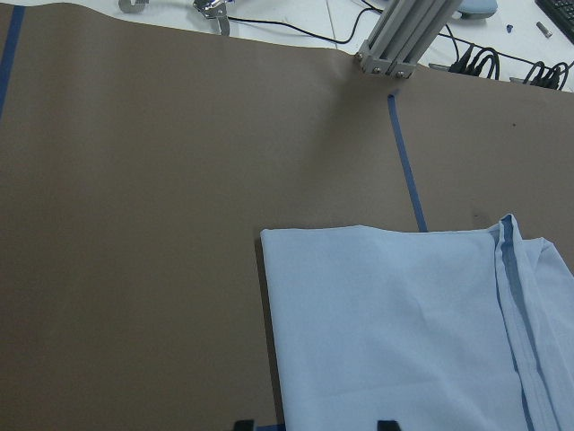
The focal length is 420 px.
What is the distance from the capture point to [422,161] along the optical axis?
47.6cm

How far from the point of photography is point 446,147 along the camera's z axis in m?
0.50

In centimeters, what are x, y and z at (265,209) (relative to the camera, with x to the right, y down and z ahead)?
(-2.1, -0.8, 38.9)

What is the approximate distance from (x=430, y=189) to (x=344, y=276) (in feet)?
0.51

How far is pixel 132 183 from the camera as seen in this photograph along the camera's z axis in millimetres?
361

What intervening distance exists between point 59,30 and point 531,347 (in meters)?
0.56

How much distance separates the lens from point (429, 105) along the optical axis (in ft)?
1.71

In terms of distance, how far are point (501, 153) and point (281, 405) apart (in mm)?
407

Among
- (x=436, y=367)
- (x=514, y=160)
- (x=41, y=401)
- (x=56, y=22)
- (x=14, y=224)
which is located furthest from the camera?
(x=514, y=160)

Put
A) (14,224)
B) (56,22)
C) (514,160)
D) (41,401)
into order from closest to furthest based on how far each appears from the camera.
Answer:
(41,401)
(14,224)
(56,22)
(514,160)

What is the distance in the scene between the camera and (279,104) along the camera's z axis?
1.476 feet

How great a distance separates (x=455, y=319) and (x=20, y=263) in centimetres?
37.3

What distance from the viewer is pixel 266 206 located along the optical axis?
0.39 meters

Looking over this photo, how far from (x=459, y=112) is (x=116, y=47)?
0.41 metres

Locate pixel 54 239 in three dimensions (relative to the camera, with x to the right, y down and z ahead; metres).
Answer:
(-0.181, 0.017, 0.323)

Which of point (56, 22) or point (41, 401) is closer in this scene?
point (41, 401)

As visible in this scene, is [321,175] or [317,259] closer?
[317,259]

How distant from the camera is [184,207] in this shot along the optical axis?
365 millimetres

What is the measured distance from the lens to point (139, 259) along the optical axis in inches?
13.20

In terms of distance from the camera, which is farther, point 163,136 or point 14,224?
point 163,136

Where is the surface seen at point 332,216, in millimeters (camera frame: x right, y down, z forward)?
(44, -1, 407)

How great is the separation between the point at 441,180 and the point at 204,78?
0.924 feet

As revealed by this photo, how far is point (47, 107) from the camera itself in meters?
0.37
